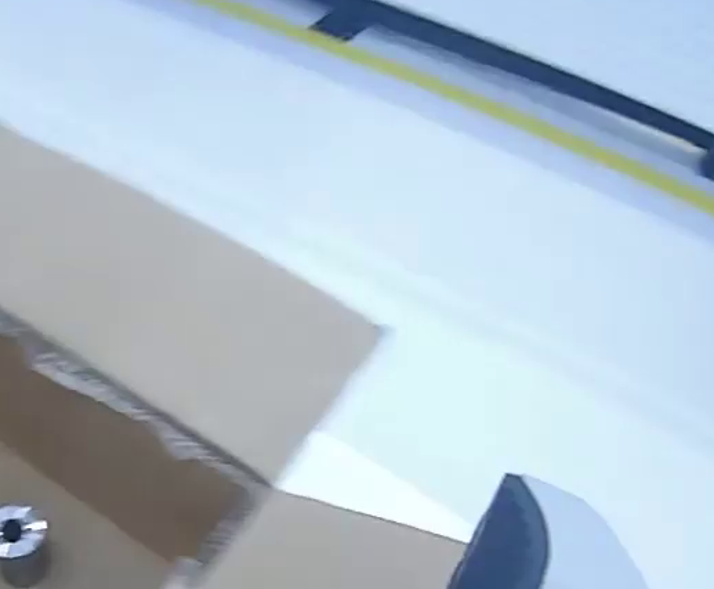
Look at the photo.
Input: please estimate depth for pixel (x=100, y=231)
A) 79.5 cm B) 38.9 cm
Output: B)
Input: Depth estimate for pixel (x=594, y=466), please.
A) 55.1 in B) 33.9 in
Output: A)
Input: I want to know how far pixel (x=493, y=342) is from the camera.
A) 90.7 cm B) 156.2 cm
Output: B)
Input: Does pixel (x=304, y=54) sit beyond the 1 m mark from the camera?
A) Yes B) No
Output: A)
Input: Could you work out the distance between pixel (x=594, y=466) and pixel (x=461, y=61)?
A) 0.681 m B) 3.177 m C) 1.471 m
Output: C)
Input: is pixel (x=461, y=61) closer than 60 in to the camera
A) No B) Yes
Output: A)
